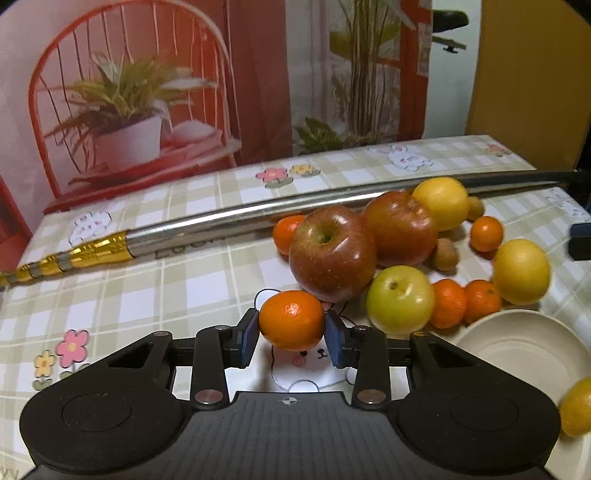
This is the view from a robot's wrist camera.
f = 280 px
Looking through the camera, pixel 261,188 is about 32.4 centimetres away.
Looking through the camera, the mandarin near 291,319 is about 13.7 centimetres away.
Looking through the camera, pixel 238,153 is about 54.5 centimetres away.
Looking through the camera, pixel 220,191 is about 32.6 centimetres away.
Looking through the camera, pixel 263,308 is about 14.7 centimetres away.
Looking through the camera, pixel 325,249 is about 17.0 centimetres away.
